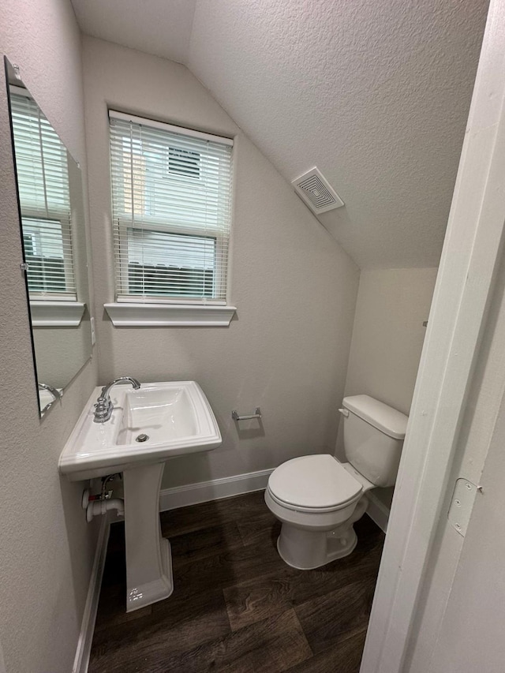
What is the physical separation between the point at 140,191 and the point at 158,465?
1.27 m

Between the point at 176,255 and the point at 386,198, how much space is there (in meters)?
1.04

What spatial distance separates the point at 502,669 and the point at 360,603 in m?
1.17

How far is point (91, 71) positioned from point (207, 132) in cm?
51

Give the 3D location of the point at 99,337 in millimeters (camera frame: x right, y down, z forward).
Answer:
(-769, 4, 1329)

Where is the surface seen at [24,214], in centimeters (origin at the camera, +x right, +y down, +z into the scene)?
(-53, -28, 62)

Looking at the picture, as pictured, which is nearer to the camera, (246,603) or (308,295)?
(246,603)

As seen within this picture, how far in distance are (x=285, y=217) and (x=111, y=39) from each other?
1048 mm

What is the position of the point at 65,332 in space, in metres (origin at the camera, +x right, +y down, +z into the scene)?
(-0.62, -0.01, 0.87)

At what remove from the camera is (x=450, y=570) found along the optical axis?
439 mm

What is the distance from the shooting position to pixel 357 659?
1027mm

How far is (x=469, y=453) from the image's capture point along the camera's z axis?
41 centimetres

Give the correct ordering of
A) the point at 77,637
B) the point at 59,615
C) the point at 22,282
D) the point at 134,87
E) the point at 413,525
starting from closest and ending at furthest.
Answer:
the point at 413,525 < the point at 22,282 < the point at 59,615 < the point at 77,637 < the point at 134,87

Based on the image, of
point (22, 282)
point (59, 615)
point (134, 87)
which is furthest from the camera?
point (134, 87)

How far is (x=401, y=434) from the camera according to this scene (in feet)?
4.16

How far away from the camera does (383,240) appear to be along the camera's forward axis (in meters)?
1.35

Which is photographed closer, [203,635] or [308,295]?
[203,635]

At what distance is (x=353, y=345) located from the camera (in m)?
1.81

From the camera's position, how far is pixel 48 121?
746mm

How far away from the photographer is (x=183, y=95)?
4.13ft

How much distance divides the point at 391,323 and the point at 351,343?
367mm

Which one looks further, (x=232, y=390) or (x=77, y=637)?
(x=232, y=390)

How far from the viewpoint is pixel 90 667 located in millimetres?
963
